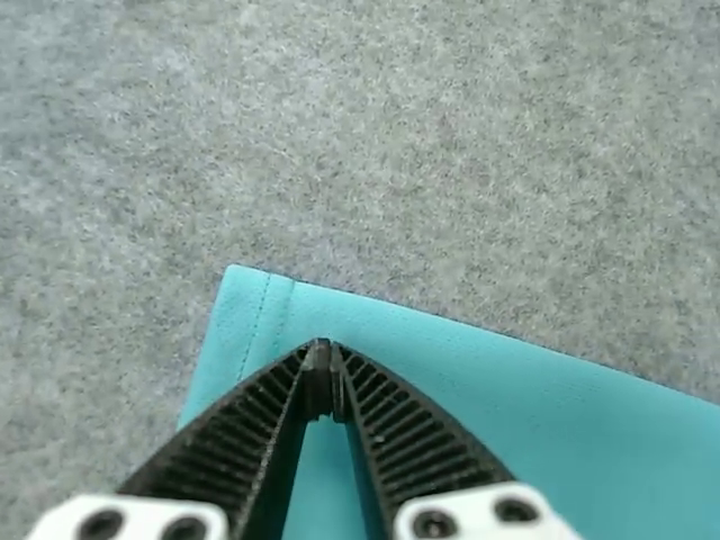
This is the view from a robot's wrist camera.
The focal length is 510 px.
Depth of the spot at pixel x=512, y=101 from the viewer?
About 17.6 centimetres.
What is the Euclidean distance between the spot at pixel x=322, y=63 and the spot at pixel x=261, y=300?
About 8.4 centimetres.
What's the depth of the spot at pixel x=521, y=524 in this frame?
About 7.3 centimetres.
Is the spot at pixel x=468, y=212 or is the spot at pixel x=261, y=300 the farther one from the camera?
The spot at pixel x=468, y=212.
Determine the distance from the spot at pixel x=521, y=524 to the spot at pixel x=468, y=212.
About 10.8 centimetres.
